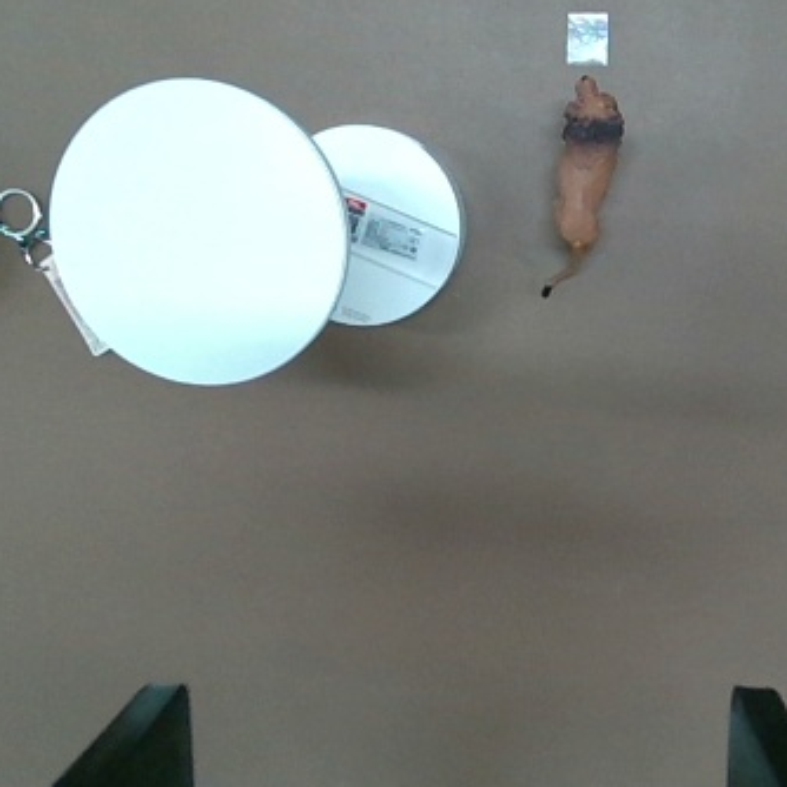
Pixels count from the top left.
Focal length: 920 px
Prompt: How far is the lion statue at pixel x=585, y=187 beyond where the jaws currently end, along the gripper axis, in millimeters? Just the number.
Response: 354

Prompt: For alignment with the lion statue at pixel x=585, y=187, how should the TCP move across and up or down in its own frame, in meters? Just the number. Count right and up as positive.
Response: (+0.05, +0.13)

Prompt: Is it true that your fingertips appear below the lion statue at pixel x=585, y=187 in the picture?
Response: yes

